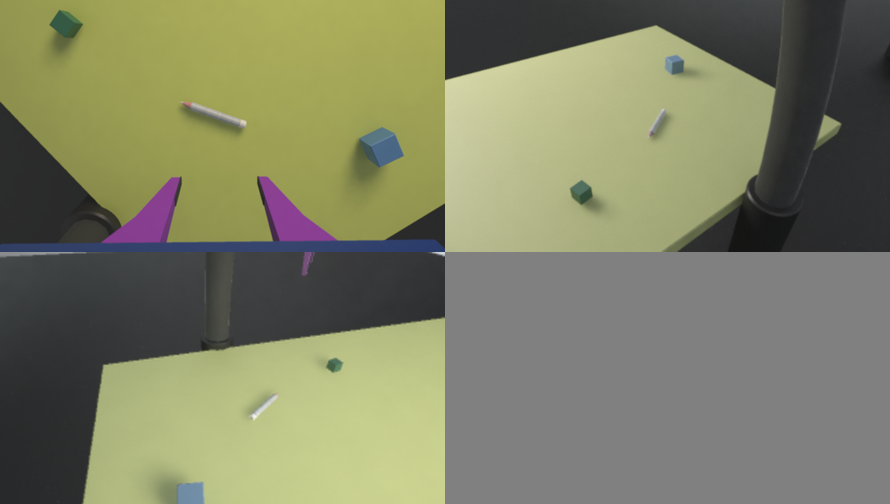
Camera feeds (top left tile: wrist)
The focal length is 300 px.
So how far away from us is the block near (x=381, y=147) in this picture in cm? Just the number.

41.0

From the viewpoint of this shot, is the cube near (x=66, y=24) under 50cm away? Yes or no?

yes

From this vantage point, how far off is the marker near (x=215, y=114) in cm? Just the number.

42.3

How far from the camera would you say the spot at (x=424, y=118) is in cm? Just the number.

43.7

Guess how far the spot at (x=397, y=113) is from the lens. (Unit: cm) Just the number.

43.5

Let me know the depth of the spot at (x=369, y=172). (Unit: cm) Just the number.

45.8

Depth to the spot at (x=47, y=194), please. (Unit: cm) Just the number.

126.9

